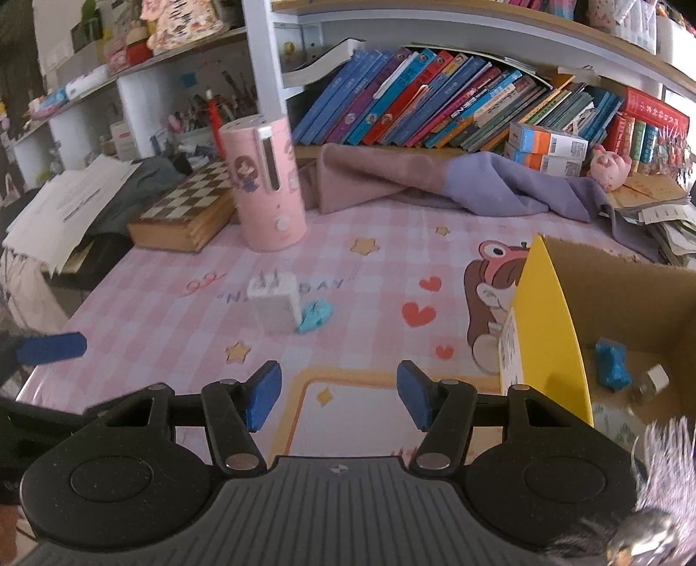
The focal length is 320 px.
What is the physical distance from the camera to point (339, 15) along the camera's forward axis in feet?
1.457

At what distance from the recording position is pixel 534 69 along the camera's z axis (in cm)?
41.3

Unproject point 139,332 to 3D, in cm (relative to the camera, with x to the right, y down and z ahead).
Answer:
(-23.1, 4.9, 32.7)

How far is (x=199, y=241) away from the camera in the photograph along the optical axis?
0.426 m

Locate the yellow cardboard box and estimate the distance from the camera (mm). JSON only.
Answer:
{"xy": [548, 314], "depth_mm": 170}

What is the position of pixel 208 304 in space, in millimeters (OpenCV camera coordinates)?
(-148, 16, 353)

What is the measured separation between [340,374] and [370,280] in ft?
0.409

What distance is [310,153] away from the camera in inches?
22.37

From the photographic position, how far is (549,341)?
163 mm

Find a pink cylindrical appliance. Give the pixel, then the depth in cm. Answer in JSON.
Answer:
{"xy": [266, 183], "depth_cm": 34.9}

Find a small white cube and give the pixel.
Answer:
(655, 379)

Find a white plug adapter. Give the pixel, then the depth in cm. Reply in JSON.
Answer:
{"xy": [275, 305], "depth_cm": 29.0}

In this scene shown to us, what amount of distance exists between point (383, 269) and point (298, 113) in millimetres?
407

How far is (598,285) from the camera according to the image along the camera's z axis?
0.205 m

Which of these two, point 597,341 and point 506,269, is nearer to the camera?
point 597,341

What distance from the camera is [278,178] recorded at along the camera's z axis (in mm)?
351

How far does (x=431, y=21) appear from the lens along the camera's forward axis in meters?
0.506

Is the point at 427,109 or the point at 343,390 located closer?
the point at 343,390

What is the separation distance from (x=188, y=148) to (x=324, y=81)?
14.79 inches

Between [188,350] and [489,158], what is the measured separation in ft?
1.604
